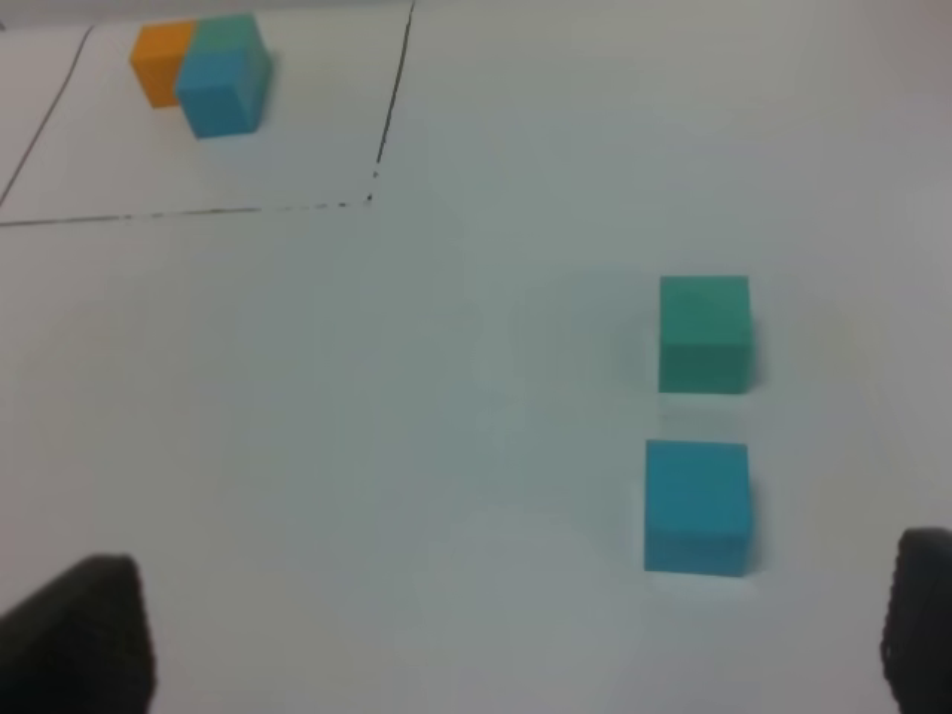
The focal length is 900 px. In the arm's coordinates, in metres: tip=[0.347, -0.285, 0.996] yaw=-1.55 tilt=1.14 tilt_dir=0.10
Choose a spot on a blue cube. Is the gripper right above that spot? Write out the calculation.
Blue cube: at (696, 503)
Spot straight below the gripper: below the image
Offset right in the image ≈ 0.060 m
Offset up in the image ≈ 0.139 m
Image right, in the arm's axes = (cos(yaw), sin(yaw)) = (cos(-1.55), sin(-1.55)) = (0.021, -1.000)
Image up, in the arm's axes = (-sin(yaw), cos(yaw)) = (1.000, 0.021)
Move = offset right × image right + offset up × image up = 0.060 × (0.021, -1.000) + 0.139 × (1.000, 0.021) = (0.140, -0.057) m
Goal = tip + move = (0.347, -0.285) + (0.140, -0.057) = (0.487, -0.342) m
Distance to move = √(0.140² + (-0.057)²) = 0.151 m
Lined up (within 0.02 m)? 0.151 ≥ 0.02, so no
